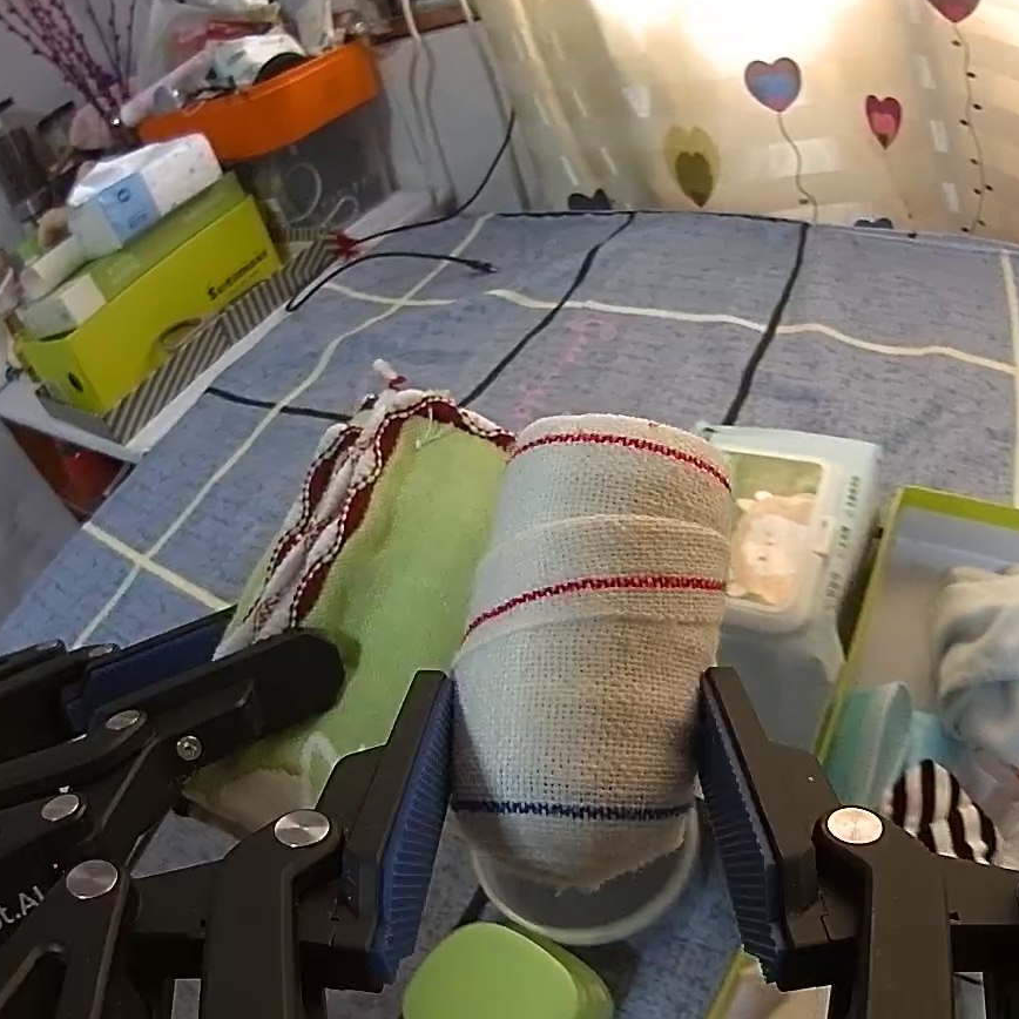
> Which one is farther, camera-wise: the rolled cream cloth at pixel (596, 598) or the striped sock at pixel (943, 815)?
striped sock
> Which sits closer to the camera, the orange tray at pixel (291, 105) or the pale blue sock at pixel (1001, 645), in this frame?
pale blue sock
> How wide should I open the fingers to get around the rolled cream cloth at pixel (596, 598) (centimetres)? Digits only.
4.0
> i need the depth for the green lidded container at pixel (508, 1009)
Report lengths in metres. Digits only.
0.167
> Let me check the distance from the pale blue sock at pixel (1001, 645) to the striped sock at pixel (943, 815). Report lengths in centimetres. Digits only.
6.6
